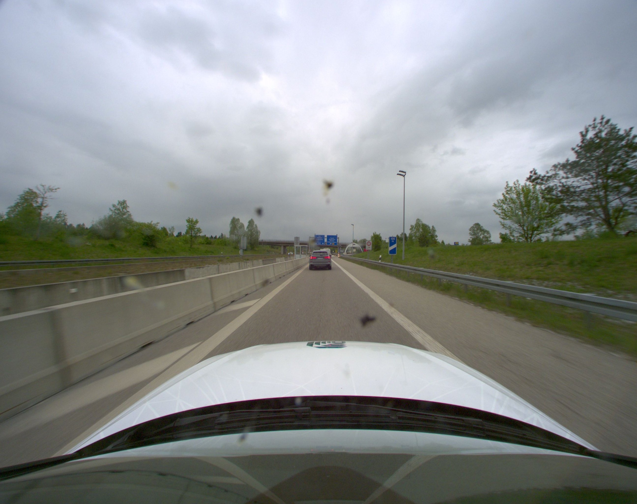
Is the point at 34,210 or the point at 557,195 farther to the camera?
the point at 34,210

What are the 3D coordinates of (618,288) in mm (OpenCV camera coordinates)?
(9077, 1146, 7318)

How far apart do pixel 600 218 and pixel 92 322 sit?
2429cm

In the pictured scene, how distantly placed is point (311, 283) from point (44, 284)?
8527mm

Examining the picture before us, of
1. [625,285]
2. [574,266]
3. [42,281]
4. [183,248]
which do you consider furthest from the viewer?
[183,248]

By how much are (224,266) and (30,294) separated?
33.1 ft

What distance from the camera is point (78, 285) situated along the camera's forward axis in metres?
6.16

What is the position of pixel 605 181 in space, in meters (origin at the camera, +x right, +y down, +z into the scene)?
(16.45, -3.97, 13.87)

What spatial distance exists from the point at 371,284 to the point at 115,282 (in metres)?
9.45

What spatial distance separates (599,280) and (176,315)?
42.1 ft

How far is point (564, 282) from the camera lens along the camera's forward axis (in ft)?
29.3

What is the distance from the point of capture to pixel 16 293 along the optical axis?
492 centimetres

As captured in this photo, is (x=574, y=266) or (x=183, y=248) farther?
(x=183, y=248)

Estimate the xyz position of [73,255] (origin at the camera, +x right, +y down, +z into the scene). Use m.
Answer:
(-25.20, 0.47, 24.10)

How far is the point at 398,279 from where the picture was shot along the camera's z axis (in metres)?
13.1

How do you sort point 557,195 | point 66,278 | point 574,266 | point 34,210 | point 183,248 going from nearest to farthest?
point 66,278 < point 574,266 < point 557,195 < point 34,210 < point 183,248

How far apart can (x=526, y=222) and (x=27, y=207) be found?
5427 centimetres

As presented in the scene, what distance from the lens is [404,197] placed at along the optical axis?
91.5ft

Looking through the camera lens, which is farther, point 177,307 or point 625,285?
point 625,285

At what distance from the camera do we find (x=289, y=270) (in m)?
17.9

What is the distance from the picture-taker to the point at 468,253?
1959 cm

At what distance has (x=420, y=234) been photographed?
57.6m

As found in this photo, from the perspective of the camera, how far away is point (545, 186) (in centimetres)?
1672
